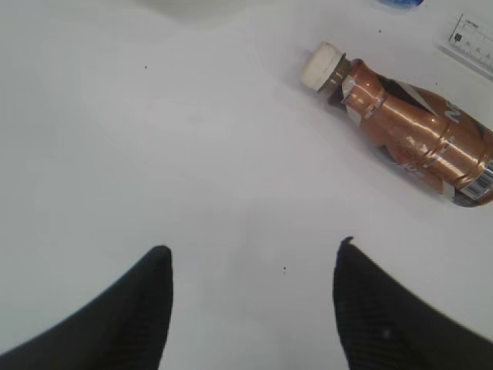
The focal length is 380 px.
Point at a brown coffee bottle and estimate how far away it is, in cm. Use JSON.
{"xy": [407, 131], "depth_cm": 25.8}
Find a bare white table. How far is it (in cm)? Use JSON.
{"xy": [154, 154], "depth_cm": 29.1}
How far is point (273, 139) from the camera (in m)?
0.300
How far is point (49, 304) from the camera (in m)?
0.288
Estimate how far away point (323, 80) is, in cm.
26.3
